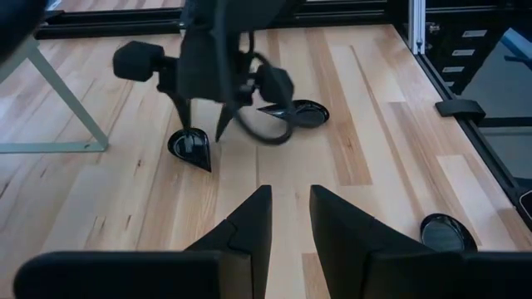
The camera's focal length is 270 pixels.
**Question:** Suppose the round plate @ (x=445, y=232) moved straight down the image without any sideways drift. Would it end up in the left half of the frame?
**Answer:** No

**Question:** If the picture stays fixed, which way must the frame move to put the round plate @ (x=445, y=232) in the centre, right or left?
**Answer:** Right

